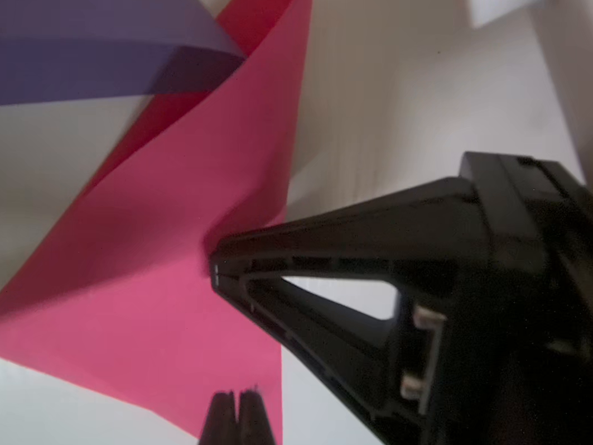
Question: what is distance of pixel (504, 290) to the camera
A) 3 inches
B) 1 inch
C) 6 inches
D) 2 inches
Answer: A

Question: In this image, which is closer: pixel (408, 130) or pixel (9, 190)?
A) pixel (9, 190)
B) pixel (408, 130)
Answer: A

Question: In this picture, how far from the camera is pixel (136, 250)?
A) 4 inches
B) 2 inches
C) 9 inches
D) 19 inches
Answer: A

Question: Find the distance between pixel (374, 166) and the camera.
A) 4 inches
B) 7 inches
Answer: B

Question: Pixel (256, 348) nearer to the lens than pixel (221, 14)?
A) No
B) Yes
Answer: A

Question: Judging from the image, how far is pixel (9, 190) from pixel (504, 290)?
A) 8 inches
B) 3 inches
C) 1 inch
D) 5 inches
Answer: D

